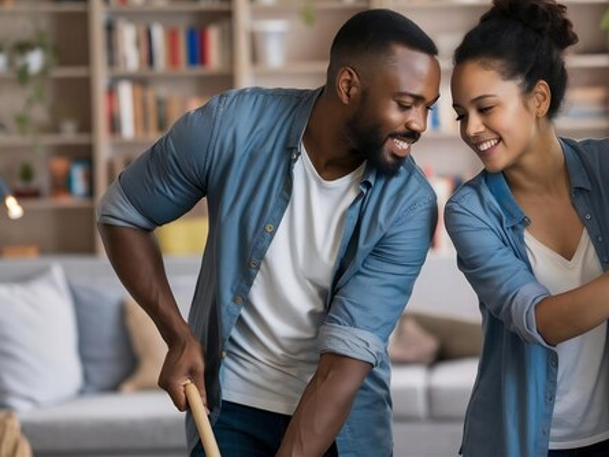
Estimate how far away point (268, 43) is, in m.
6.254
